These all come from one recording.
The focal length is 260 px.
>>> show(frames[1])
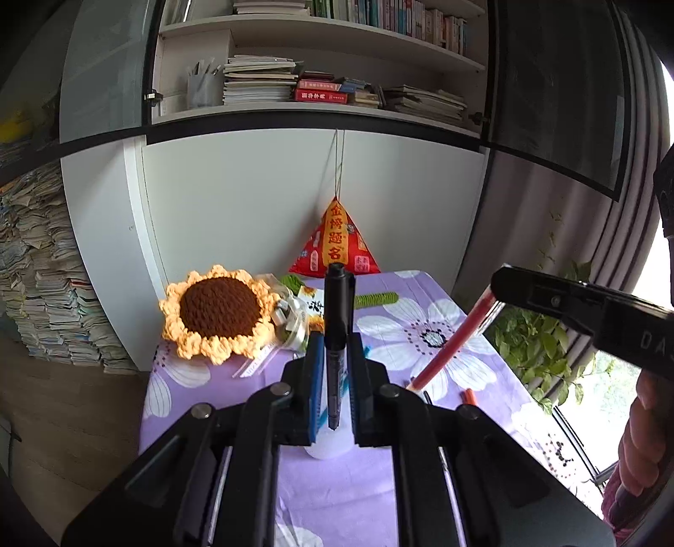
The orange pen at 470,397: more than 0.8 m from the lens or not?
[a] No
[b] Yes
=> a
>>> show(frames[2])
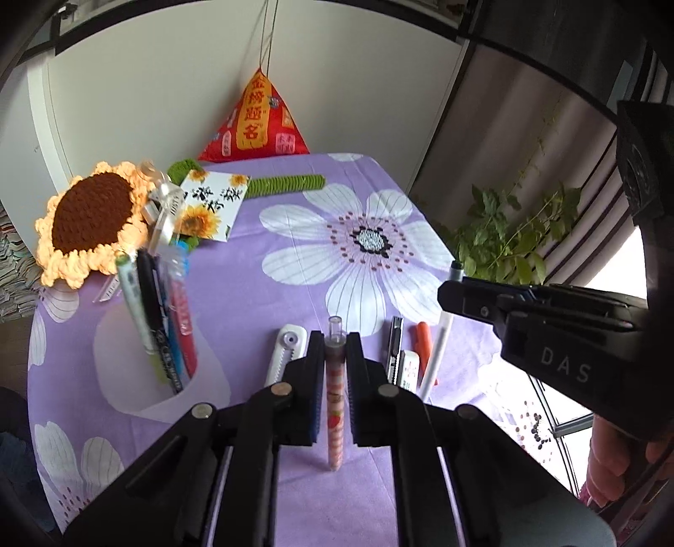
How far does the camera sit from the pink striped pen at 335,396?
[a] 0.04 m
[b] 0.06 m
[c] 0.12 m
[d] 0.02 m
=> c
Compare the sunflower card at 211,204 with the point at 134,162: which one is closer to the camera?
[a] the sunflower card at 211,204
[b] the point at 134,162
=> a
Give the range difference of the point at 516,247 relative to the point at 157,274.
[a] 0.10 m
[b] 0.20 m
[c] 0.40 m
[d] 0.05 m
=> c
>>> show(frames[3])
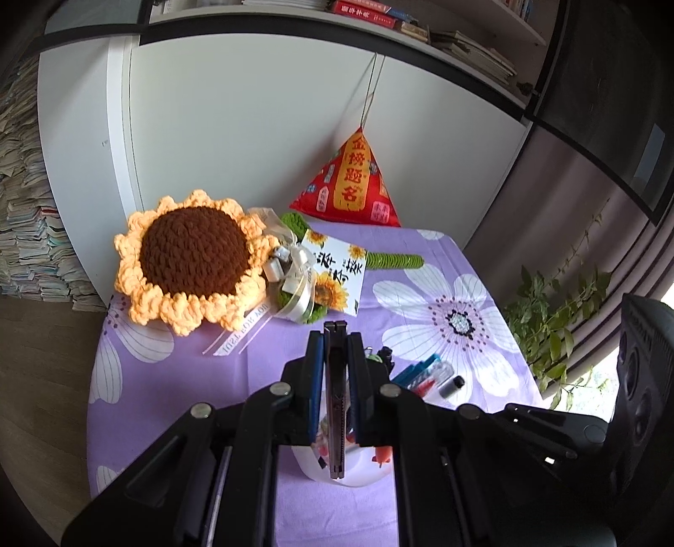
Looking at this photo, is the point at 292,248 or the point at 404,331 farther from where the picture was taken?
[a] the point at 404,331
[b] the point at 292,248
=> a
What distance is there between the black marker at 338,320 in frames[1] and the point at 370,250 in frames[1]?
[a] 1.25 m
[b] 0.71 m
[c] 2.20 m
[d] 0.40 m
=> b
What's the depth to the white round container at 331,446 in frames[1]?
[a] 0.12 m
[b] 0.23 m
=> b
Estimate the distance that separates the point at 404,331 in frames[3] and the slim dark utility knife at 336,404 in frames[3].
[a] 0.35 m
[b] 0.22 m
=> b
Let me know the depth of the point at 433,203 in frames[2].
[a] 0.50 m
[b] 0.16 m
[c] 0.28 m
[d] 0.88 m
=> d
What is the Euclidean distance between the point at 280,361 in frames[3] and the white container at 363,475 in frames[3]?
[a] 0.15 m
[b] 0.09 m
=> a
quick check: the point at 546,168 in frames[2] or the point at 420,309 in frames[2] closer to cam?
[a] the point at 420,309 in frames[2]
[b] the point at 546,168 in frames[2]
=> a
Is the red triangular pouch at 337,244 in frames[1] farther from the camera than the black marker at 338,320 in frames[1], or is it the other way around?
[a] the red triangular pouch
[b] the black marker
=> a
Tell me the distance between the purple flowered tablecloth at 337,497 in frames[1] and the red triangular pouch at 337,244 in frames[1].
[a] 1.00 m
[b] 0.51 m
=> b
